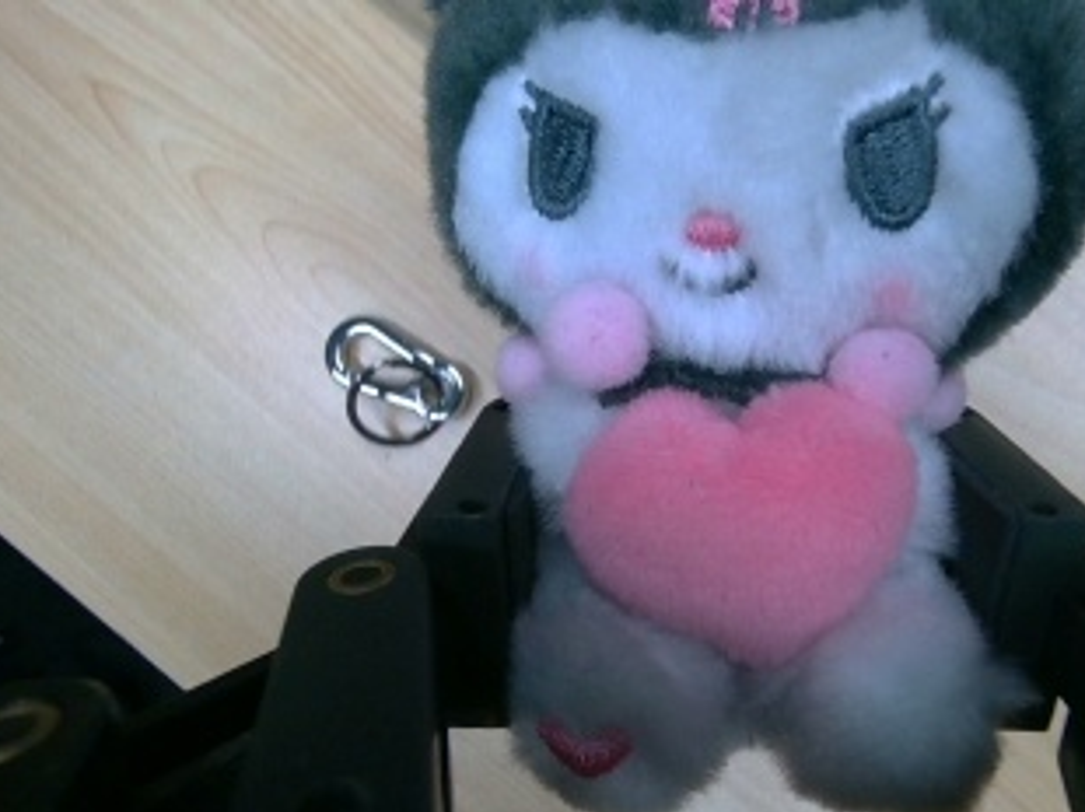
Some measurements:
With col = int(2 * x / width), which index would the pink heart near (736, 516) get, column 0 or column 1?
column 1
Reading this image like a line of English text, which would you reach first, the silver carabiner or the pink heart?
the silver carabiner
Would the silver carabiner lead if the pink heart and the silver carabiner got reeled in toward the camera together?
no
